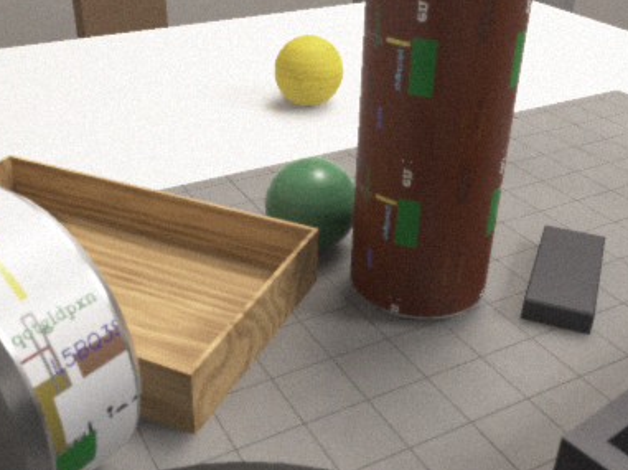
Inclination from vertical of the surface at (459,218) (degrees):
0
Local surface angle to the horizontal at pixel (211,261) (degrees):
1
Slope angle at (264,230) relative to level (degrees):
90
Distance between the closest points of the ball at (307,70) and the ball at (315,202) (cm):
13
